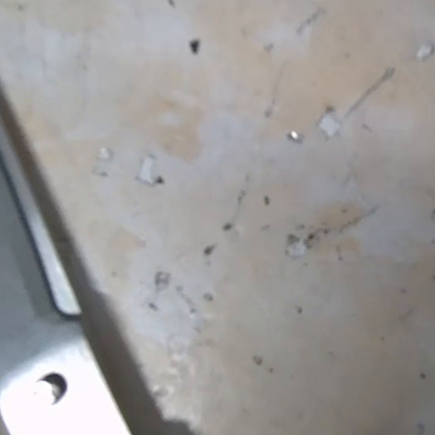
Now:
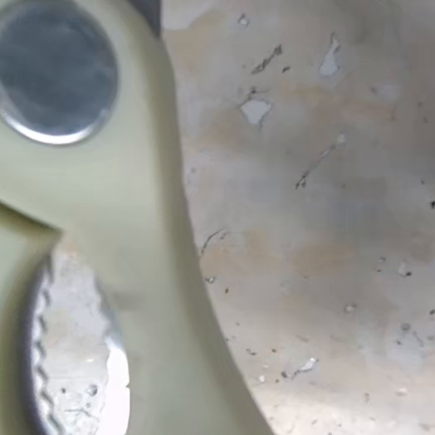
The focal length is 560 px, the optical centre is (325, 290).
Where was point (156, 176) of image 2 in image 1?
moved
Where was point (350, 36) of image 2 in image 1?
out of view
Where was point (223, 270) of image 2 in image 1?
out of view
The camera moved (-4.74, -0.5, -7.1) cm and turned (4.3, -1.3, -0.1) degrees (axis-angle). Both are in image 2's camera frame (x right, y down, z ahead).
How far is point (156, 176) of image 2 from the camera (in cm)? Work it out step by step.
In image 1: it moved, so can't triangulate
Estimated depth ≈ 6.7 cm
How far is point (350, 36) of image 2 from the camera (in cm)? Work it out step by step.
In image 1: out of view, so can't triangulate
Estimated depth ≈ 14.9 cm
